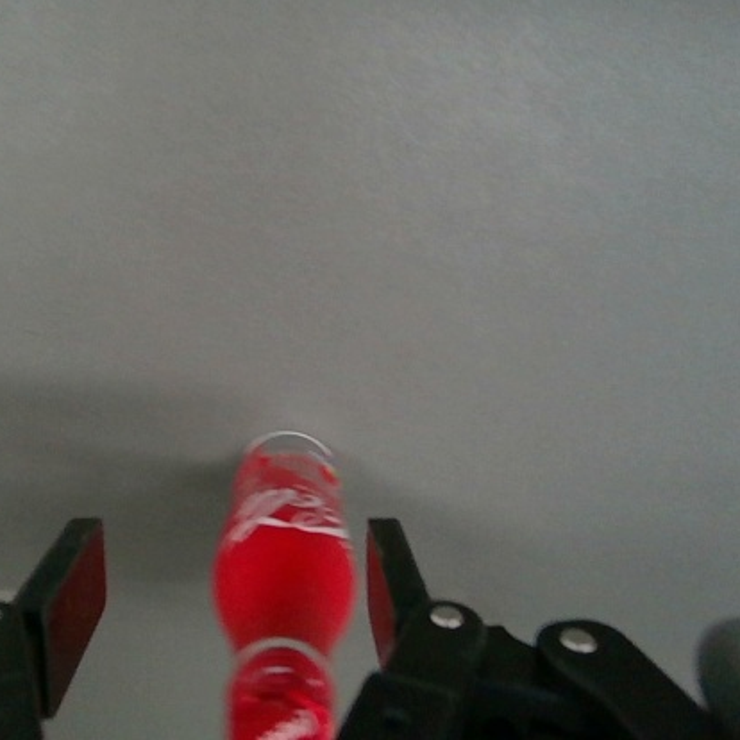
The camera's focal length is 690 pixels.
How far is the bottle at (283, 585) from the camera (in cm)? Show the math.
Physical size: about 4.5 cm
Opposite edges: (215, 585), (354, 585)
Apparent size = 354 - 215 = 139 px
Distance from the camera = focal length * physical size / apparent size = 690 * 4.5 / 139 = 22.3 cm
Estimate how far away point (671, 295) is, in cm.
34.3
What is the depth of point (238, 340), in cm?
34.9
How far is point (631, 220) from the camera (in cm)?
34.0
